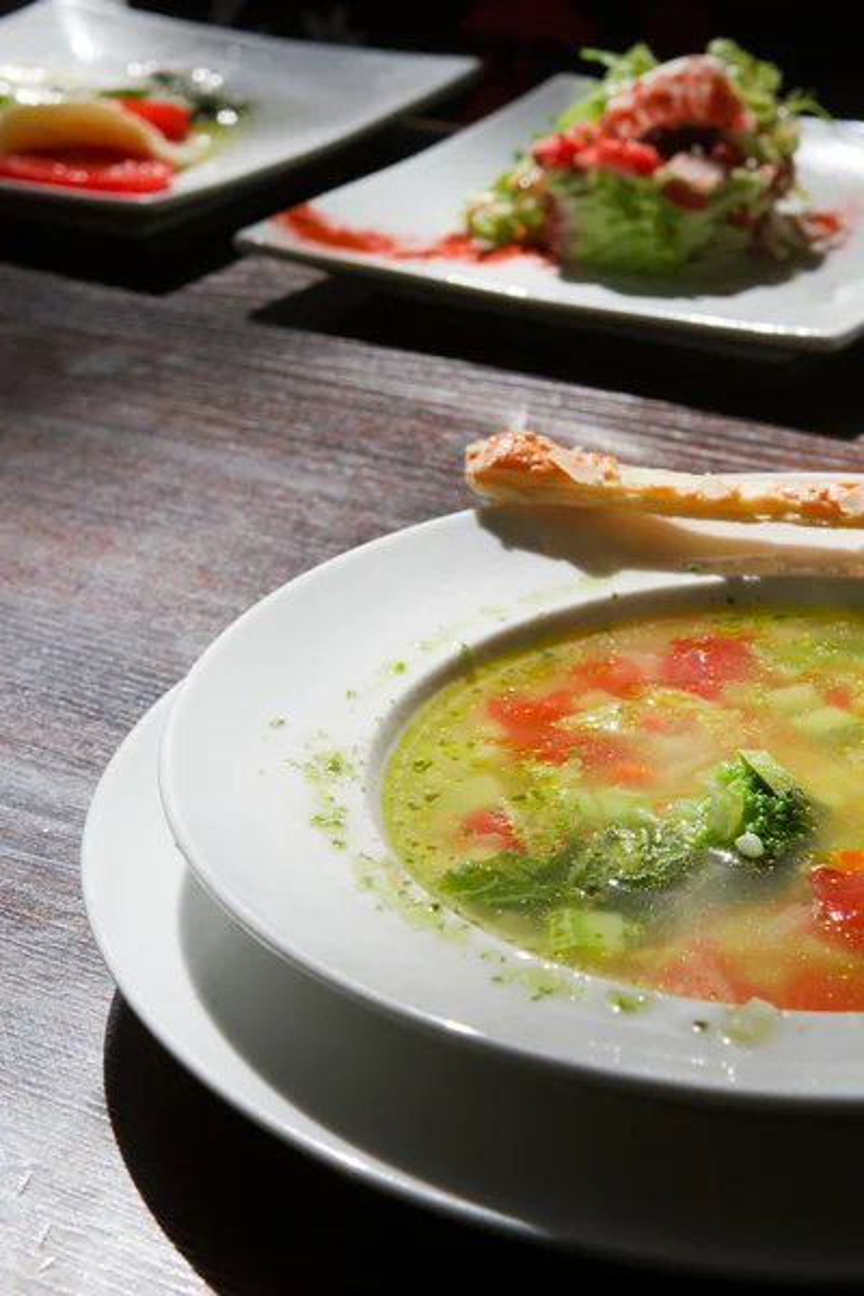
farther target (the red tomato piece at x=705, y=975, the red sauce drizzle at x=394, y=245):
The red sauce drizzle
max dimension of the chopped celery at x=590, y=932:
2 cm
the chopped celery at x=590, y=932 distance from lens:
54 cm
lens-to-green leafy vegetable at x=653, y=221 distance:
93 cm
